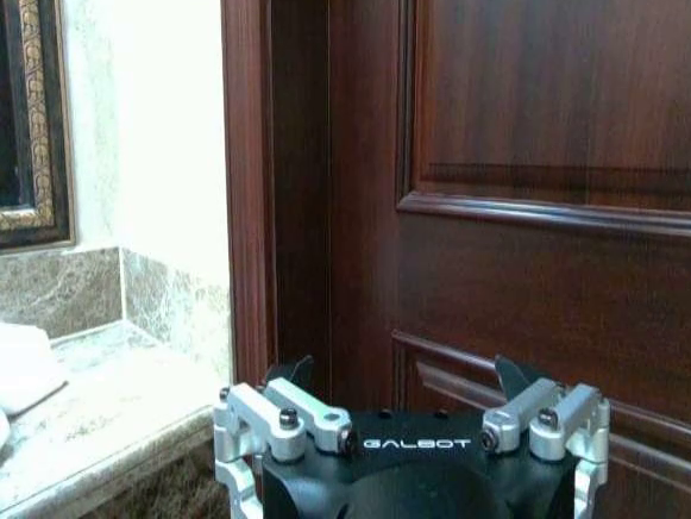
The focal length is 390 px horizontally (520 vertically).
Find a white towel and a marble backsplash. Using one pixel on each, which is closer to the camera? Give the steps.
White towel: pixel (30, 370), depth ~ 51.2 cm
Marble backsplash: pixel (62, 292), depth ~ 65.3 cm
Depths: 51.2 < 65.3
Answer: white towel
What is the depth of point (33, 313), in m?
0.626
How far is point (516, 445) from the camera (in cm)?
12.2
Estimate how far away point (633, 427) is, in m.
0.348
